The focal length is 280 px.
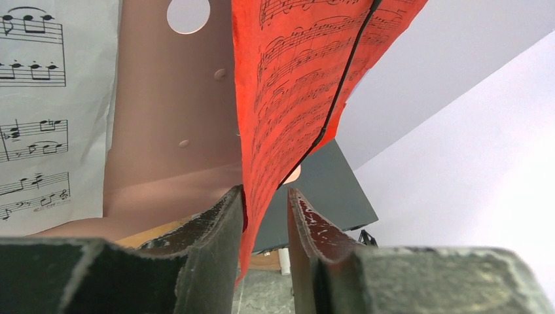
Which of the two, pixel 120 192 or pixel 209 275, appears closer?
pixel 209 275

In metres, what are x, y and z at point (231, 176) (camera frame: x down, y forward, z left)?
(0.015, 0.238, 0.038)

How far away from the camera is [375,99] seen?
776 mm

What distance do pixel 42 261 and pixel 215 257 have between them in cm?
4.5

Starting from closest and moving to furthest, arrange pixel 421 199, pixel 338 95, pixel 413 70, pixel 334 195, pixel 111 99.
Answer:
pixel 111 99 < pixel 338 95 < pixel 334 195 < pixel 413 70 < pixel 421 199

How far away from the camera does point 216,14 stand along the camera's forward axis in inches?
4.97

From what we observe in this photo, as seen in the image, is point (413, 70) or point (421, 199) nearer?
point (413, 70)

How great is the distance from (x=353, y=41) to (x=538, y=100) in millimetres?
801

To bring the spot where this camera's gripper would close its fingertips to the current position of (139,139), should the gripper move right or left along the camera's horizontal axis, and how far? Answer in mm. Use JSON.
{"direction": "left", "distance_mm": 70}

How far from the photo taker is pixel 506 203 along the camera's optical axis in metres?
0.714

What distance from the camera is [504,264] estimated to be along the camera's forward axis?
3.4 centimetres

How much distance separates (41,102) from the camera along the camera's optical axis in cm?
10.3

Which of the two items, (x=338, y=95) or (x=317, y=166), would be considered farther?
(x=317, y=166)

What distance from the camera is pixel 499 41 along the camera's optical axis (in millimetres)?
705

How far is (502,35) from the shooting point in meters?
0.691

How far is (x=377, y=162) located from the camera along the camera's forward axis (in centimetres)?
102.5

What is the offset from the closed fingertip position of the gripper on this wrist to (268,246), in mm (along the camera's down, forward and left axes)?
(113, 272, 7)

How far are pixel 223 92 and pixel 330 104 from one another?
0.110m

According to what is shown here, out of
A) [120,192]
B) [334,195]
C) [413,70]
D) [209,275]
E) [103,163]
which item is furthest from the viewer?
[413,70]

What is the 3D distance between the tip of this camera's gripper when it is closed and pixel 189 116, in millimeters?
64

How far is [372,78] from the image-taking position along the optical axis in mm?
706

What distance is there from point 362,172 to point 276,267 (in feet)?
1.608

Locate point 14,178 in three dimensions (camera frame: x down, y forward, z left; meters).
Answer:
(0.009, 0.124, 0.117)

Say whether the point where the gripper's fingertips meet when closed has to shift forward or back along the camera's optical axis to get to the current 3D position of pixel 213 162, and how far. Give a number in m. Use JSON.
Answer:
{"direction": "forward", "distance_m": 0.071}

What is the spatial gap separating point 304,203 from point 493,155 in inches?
34.13

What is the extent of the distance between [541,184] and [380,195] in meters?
0.422

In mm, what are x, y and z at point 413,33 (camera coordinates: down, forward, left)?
(-282, 632, -309)
